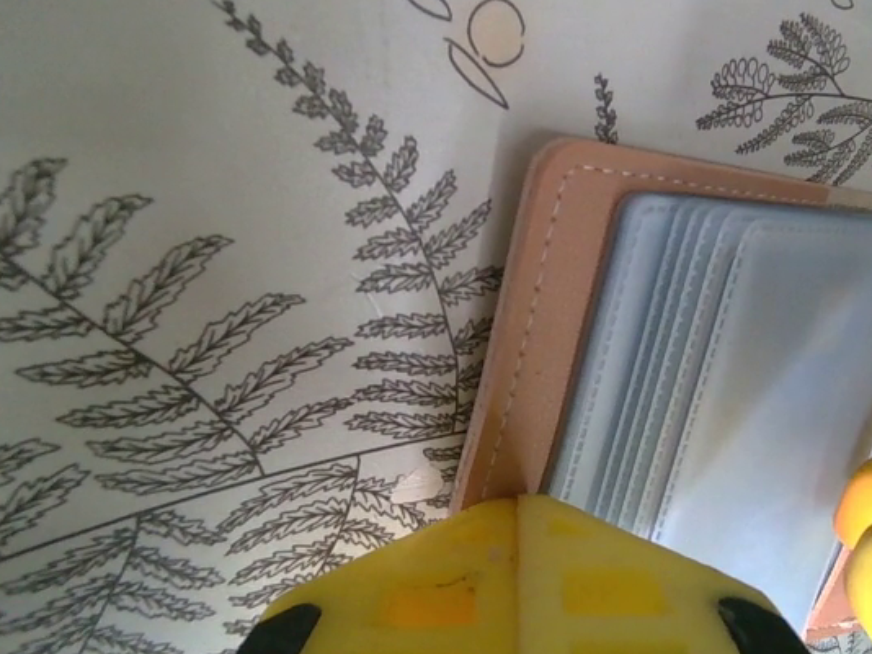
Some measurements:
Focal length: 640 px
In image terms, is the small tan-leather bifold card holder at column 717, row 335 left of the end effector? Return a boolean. False
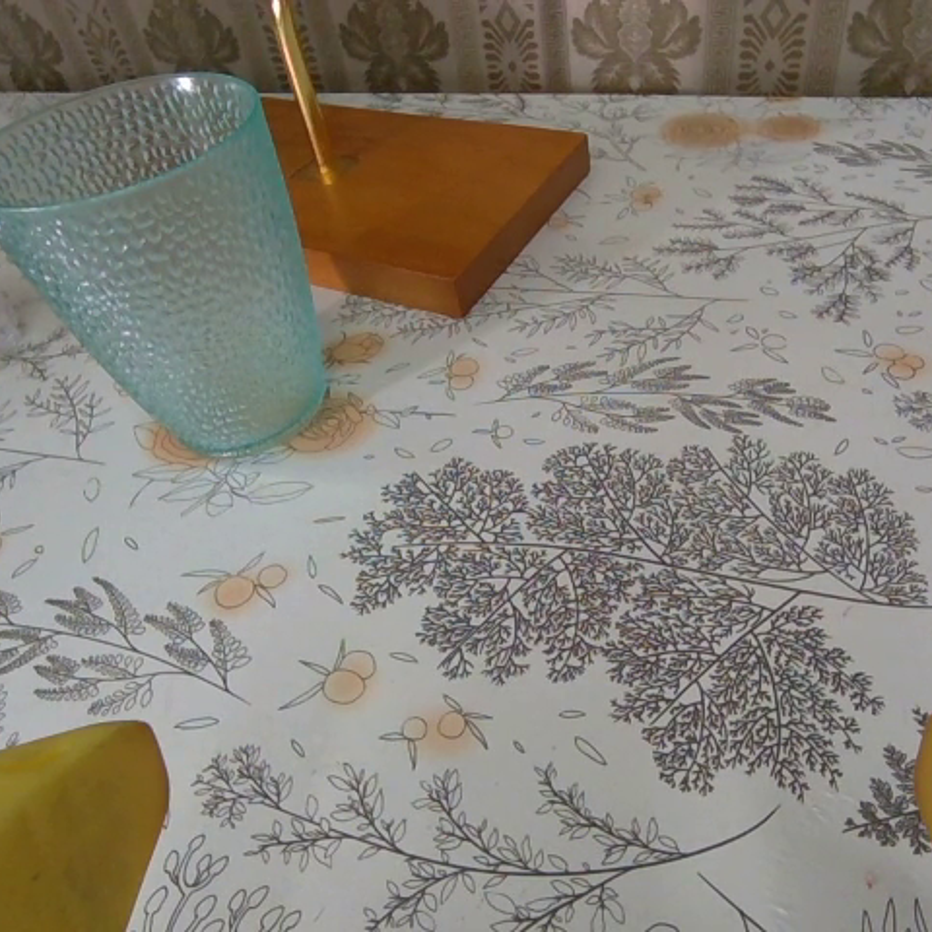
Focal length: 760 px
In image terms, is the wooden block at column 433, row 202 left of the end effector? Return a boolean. True
